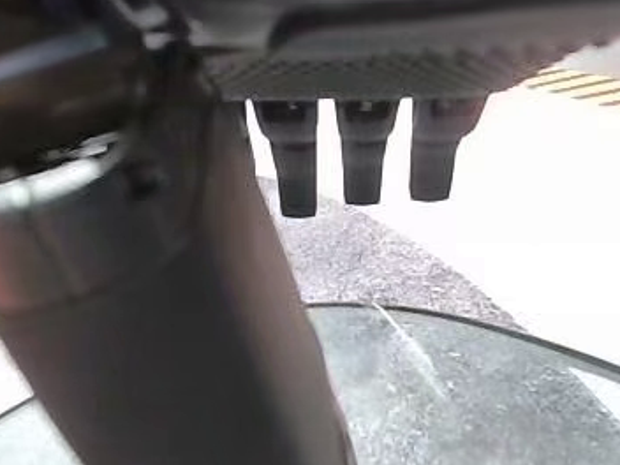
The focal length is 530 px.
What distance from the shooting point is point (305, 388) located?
68mm

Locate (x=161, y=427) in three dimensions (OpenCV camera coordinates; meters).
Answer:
(-0.016, 0.021, 0.056)

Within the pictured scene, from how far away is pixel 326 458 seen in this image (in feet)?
0.243

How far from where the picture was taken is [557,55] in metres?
0.074

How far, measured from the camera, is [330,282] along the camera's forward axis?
2.351 ft

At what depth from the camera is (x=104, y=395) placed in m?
0.053

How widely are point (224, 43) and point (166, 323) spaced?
0.112 feet

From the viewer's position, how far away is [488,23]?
0.066 metres

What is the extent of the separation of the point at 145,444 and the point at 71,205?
0.090 ft

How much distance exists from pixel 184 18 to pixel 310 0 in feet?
0.047

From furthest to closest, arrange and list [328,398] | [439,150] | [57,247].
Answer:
[439,150] → [328,398] → [57,247]

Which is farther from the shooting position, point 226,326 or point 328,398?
point 328,398

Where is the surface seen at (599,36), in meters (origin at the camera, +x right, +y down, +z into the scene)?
(0.038, -0.026, 0.070)

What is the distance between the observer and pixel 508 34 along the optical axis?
0.068m

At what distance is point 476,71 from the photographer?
0.075 metres

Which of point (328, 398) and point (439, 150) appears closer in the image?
point (328, 398)

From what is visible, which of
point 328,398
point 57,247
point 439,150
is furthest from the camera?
point 439,150

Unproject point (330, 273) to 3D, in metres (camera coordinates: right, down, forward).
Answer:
(0.029, 0.059, 0.733)

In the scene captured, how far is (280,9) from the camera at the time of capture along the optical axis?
0.060m

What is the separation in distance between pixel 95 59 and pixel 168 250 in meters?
0.021

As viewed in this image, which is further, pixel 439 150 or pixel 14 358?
pixel 439 150
